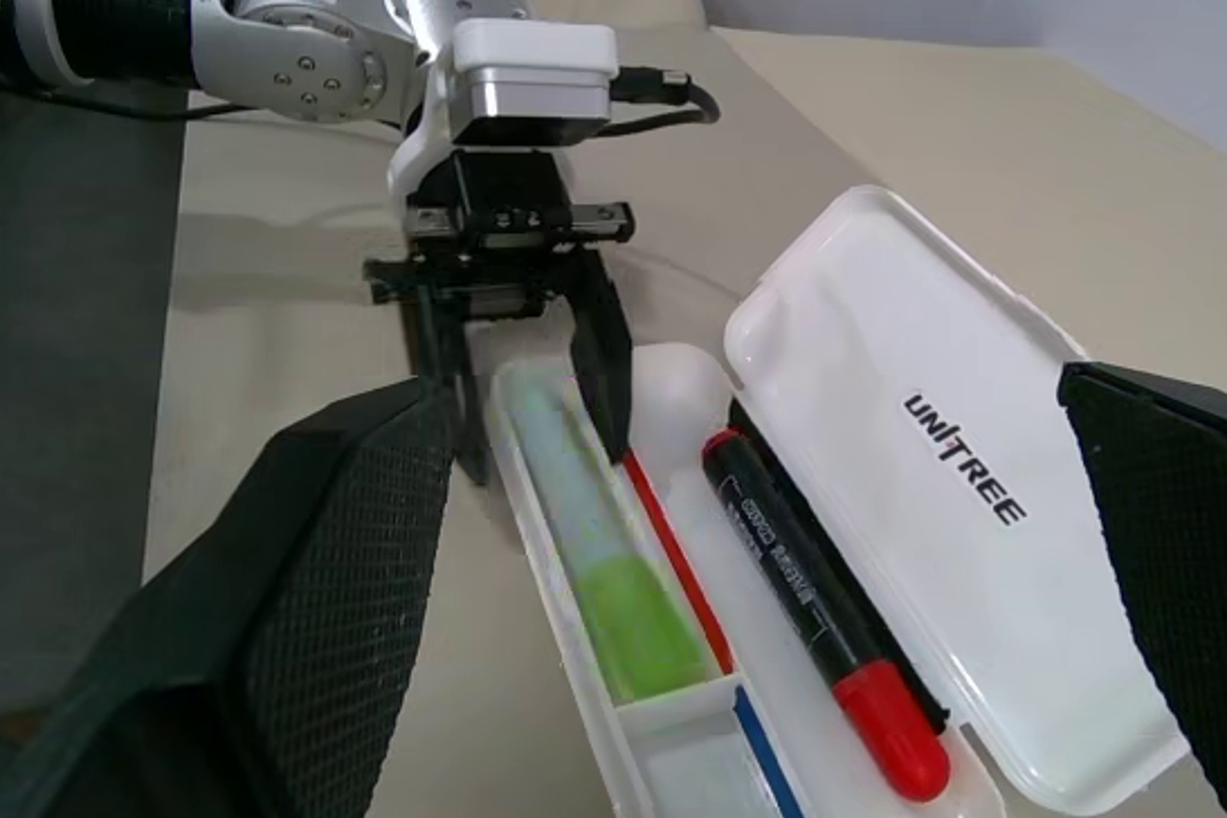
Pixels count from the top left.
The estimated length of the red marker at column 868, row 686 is 0.129 metres.
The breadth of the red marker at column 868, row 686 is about 0.018 metres.
